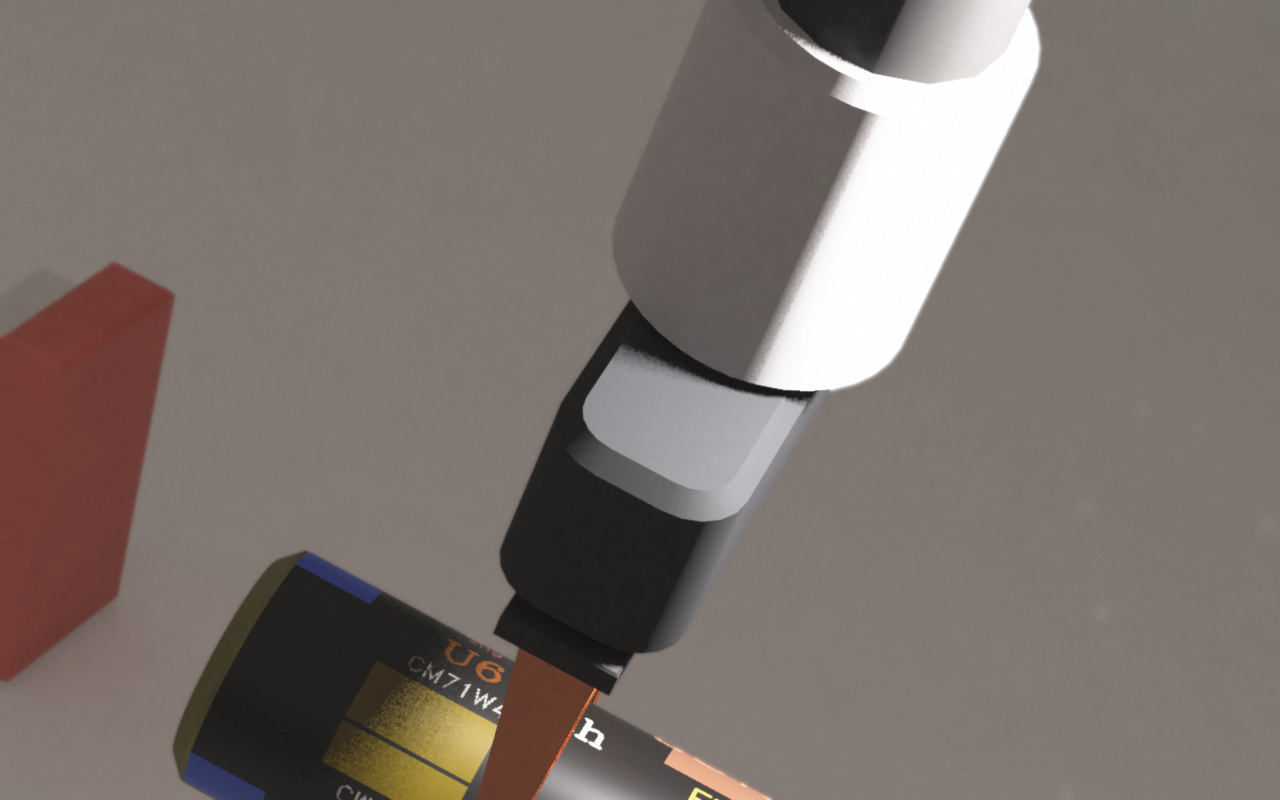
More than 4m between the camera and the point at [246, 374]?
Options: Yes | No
No
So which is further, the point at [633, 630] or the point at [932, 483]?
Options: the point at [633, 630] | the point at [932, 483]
the point at [932, 483]
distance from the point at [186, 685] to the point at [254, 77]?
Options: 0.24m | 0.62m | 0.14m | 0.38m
0.62m
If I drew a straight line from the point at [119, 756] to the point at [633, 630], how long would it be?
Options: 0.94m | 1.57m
1.57m
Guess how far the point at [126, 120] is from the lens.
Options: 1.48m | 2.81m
2.81m
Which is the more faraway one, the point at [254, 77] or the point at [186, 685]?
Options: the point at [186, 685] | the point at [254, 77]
the point at [254, 77]
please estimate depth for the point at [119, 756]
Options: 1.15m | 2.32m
2.32m
